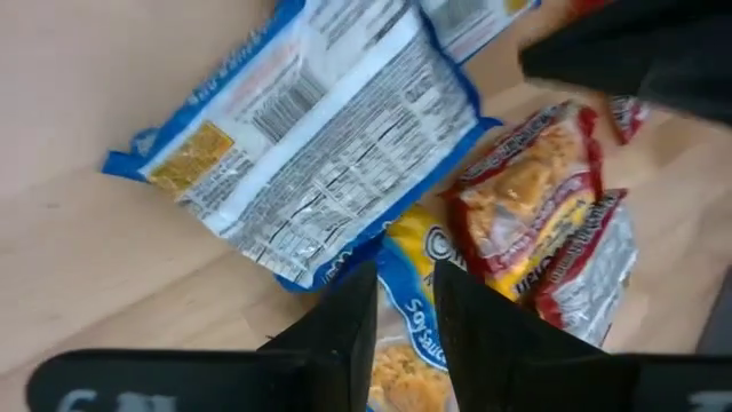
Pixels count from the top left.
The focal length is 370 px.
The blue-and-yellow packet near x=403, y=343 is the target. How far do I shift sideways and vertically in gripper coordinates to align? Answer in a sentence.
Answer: The in-plane displacement from the gripper axis to the blue-and-yellow packet near x=403, y=343 amounts to 0.8 cm to the right and 8.2 cm down.
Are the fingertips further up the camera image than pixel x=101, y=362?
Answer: Yes.
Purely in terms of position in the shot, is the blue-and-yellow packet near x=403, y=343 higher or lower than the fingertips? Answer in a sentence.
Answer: In the shot, the blue-and-yellow packet near x=403, y=343 appears lower than the fingertips.
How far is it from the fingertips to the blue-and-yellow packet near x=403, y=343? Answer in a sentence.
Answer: The distance from the fingertips to the blue-and-yellow packet near x=403, y=343 is 10.6 cm.
